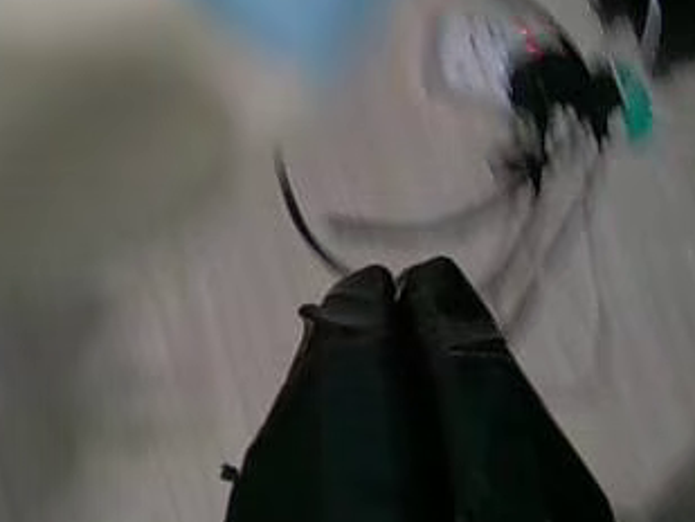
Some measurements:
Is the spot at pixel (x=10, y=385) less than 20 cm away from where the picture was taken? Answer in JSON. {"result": false}
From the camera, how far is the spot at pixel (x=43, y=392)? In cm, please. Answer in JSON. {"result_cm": 48.7}
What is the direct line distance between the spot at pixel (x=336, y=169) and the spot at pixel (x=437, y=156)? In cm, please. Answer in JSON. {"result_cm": 9.7}
